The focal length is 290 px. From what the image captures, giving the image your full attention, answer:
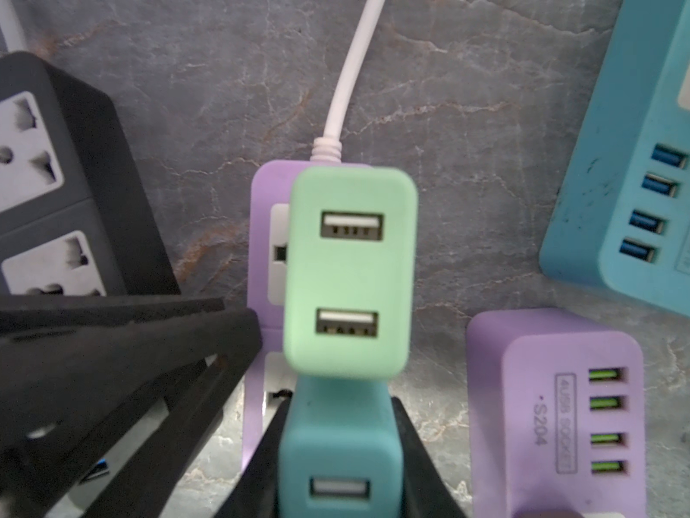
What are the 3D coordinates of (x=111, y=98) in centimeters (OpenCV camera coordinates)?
(-10.8, -6.9, 12.9)

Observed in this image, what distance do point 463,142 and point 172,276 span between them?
5.68 inches

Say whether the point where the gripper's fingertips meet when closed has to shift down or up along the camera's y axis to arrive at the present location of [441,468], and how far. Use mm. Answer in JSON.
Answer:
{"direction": "down", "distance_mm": 44}

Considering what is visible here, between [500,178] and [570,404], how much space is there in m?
0.086

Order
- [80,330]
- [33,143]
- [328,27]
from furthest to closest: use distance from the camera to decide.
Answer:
1. [328,27]
2. [33,143]
3. [80,330]

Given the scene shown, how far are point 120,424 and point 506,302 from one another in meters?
0.154

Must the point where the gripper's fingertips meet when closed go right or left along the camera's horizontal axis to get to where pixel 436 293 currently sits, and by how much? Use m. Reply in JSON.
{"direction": "right", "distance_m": 0.045}

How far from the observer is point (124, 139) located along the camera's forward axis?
12.9 centimetres

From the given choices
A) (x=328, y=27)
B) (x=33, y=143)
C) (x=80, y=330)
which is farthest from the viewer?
(x=328, y=27)

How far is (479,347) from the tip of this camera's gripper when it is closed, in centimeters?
6.7

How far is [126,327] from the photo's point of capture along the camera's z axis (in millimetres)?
69

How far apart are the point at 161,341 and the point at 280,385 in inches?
1.94

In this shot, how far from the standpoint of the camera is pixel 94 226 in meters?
0.103

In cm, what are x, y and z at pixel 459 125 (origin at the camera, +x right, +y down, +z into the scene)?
(5.1, -5.6, 13.0)

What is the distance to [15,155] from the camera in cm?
10.1

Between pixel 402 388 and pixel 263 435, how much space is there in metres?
0.080

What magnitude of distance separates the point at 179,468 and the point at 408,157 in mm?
131

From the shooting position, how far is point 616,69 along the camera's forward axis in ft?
0.391

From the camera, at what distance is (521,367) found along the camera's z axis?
106 millimetres

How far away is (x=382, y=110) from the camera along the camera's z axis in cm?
12.9

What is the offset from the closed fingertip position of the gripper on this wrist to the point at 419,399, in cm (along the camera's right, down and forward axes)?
(3.8, 1.3, 4.3)

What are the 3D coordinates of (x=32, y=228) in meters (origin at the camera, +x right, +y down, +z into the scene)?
(-0.115, -0.011, 0.103)

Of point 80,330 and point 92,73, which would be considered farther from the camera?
point 92,73

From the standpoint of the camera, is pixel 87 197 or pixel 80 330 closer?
pixel 80 330

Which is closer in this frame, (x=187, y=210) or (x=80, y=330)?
(x=80, y=330)

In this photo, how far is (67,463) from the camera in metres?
0.084

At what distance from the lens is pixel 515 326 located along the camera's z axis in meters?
0.115
